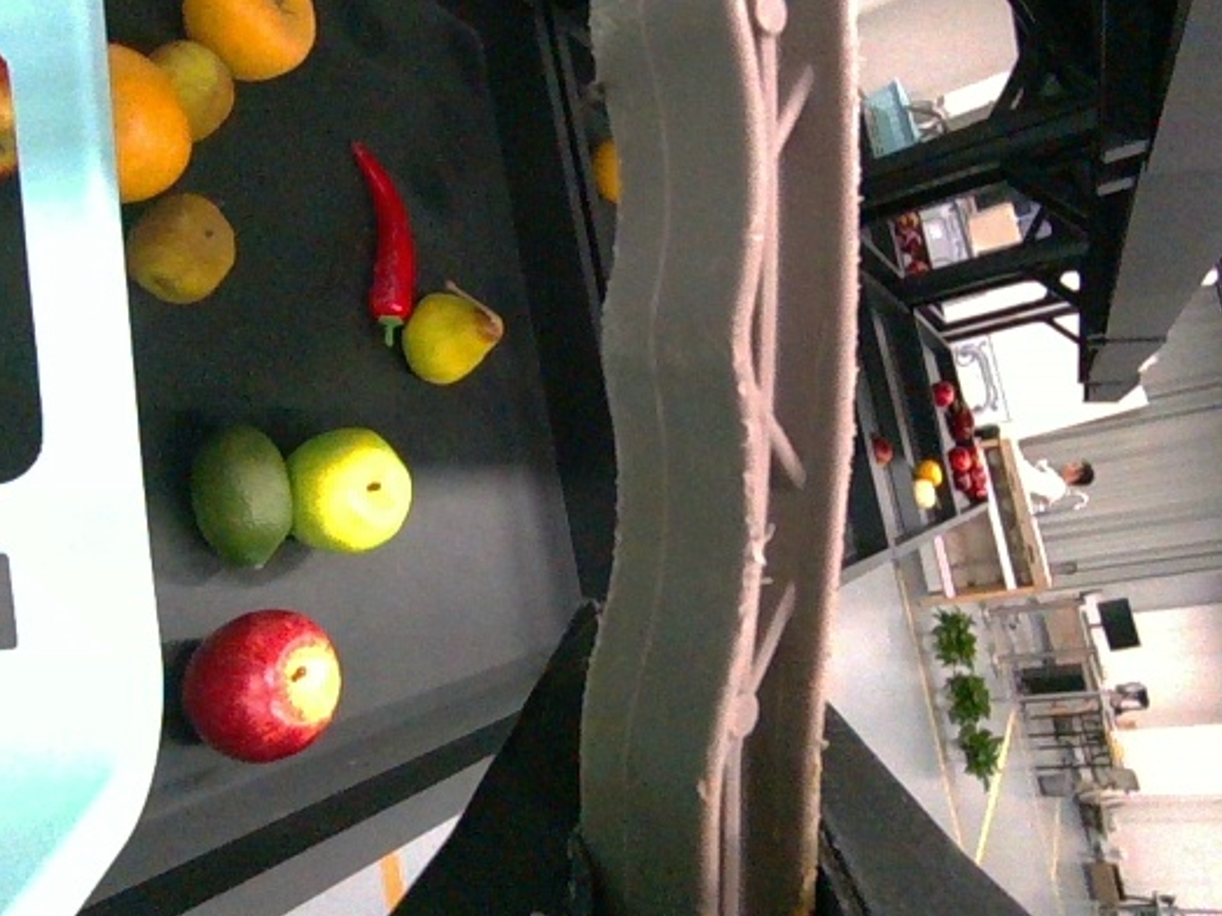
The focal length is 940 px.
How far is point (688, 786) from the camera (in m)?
0.062
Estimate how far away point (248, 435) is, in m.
0.529
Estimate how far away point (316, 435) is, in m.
0.590
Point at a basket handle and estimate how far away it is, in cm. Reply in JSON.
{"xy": [706, 454], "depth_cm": 6.3}
